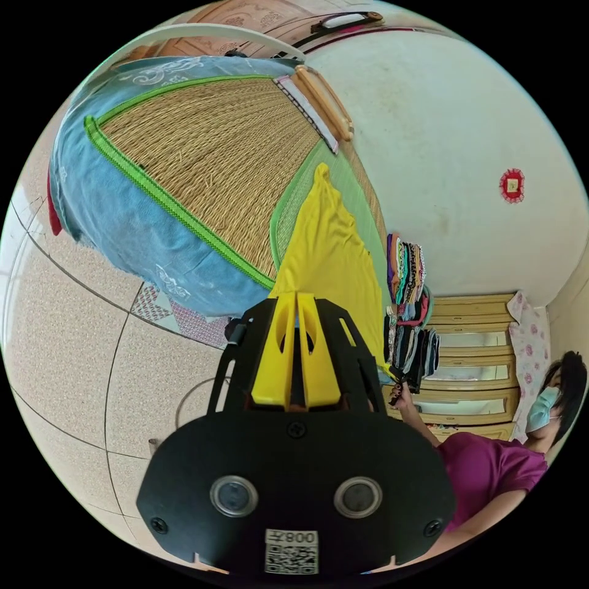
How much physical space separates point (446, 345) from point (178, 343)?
123.08 inches

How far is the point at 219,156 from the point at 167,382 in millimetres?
1029

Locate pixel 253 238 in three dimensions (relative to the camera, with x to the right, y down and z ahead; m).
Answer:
(-0.077, -0.114, 0.298)

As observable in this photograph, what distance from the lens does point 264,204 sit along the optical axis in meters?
0.321

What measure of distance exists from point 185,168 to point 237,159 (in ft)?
0.408

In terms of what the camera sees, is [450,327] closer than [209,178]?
No

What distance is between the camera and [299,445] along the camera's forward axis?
0.142ft

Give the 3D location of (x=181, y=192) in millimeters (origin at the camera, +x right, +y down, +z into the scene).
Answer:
(-161, -153, 184)

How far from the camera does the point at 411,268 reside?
1398 millimetres

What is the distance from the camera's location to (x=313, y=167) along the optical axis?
19.56 inches

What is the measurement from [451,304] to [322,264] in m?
2.937

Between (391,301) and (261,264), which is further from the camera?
(391,301)

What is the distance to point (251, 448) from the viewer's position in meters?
0.042

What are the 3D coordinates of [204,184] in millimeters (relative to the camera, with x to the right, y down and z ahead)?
(-143, -181, 213)

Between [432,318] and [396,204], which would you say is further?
[432,318]

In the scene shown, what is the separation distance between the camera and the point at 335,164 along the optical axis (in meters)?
0.672

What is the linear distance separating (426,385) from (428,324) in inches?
37.11

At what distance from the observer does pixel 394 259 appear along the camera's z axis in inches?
58.63

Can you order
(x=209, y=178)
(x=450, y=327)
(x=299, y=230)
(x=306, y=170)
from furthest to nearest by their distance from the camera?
(x=450, y=327) > (x=306, y=170) > (x=299, y=230) > (x=209, y=178)

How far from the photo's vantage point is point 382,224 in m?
1.448

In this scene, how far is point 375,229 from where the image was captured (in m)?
1.174

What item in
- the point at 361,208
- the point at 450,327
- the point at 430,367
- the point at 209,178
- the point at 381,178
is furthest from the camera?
the point at 450,327

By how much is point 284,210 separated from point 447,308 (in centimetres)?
302.3
